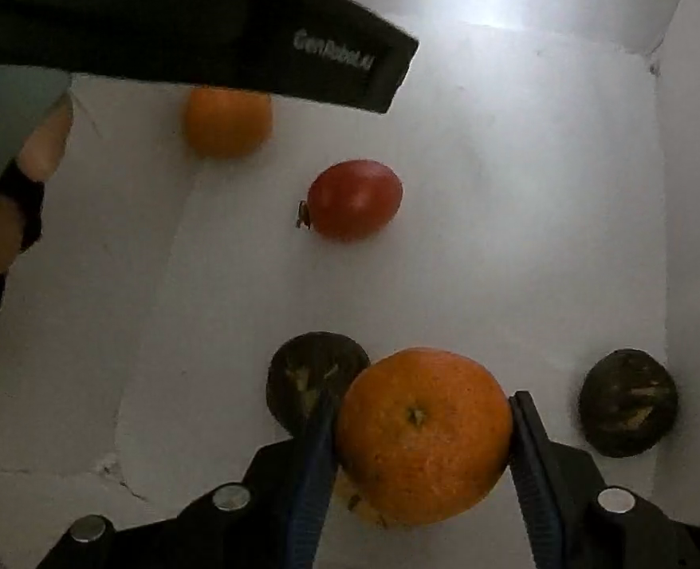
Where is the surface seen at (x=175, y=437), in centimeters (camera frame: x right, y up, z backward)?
(-7.9, -6.6, -19.9)

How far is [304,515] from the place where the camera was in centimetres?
8.1

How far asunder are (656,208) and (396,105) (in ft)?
0.454

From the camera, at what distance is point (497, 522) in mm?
166

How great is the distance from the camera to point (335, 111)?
0.789 ft

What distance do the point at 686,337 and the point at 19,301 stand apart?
0.834 feet

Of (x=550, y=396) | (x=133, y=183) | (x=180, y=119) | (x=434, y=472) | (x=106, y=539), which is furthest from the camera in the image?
(x=180, y=119)

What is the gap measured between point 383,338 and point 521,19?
0.196 metres

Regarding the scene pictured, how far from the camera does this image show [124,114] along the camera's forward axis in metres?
0.186

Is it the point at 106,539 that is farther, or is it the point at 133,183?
the point at 133,183

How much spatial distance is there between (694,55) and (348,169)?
17.3 centimetres

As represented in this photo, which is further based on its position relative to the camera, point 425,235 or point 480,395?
point 425,235

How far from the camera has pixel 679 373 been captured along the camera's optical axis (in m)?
0.160

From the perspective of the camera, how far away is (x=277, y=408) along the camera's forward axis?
0.588 ft

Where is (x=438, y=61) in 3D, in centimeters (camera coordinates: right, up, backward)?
(4.4, 12.0, -24.2)

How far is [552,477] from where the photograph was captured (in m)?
0.078

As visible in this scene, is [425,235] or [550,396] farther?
[425,235]

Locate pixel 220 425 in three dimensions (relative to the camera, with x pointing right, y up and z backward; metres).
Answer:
(-0.056, -0.059, -0.198)

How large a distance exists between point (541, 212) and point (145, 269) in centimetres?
18.3

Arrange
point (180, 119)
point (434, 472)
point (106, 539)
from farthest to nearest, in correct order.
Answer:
point (180, 119), point (434, 472), point (106, 539)

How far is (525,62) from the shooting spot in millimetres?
235

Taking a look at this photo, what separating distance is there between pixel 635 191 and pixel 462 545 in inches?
6.95

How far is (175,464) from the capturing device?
0.195m
